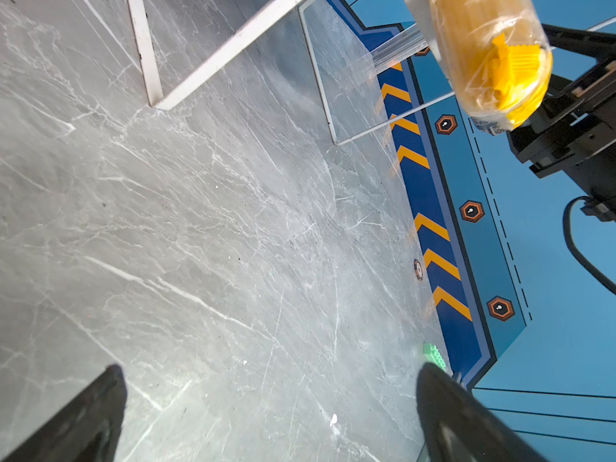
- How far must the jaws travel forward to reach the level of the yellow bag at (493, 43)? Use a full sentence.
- For the fingertips to be even with the yellow bag at (493, 43), the arm must advance 3.9in.
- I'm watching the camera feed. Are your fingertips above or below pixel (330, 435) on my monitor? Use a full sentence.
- In the image, the fingertips are above pixel (330, 435).
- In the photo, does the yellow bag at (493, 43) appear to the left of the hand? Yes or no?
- No
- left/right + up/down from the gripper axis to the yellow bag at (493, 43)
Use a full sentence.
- Aligning the claw with the yellow bag at (493, 43) in the gripper's own frame takes 4.2in right and 3.6in up.
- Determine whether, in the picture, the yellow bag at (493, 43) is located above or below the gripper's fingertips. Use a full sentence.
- In the picture, the yellow bag at (493, 43) is above the gripper's fingertips.
